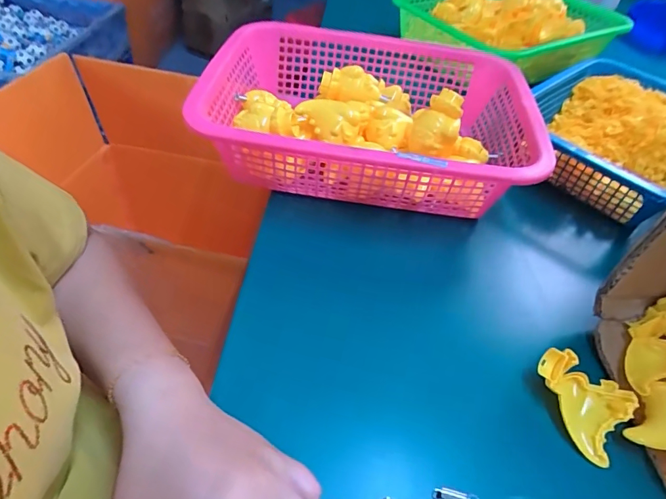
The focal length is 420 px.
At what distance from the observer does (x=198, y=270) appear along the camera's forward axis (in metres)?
0.497

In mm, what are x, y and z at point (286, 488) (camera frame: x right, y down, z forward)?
(-26, 135, 238)

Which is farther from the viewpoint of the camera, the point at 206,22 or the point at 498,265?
the point at 206,22

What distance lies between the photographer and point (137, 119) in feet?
2.710

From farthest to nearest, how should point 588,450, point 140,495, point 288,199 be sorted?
1. point 288,199
2. point 588,450
3. point 140,495

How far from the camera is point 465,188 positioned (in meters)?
0.407

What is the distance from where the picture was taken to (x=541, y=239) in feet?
1.714

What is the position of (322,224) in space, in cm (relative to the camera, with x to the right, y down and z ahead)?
(-1.2, -2.8, 48.0)

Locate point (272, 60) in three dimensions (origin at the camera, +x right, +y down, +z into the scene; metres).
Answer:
(-0.080, -0.250, 0.555)

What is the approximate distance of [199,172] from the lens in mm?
856

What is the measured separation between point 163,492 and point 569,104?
2.171ft

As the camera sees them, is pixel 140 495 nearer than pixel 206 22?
Yes

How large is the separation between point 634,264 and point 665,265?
33 mm

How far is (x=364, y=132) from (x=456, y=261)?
0.179 meters

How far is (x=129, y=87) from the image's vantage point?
2.541 feet

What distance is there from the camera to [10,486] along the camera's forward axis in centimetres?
18.8

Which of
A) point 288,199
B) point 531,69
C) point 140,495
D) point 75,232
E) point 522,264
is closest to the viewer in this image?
point 140,495

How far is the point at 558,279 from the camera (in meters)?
0.511

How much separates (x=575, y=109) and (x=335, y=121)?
39.8cm

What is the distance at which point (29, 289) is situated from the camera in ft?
0.841

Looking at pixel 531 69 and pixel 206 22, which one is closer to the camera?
pixel 531 69

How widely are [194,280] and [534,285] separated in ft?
1.348

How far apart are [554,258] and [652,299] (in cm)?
14.7
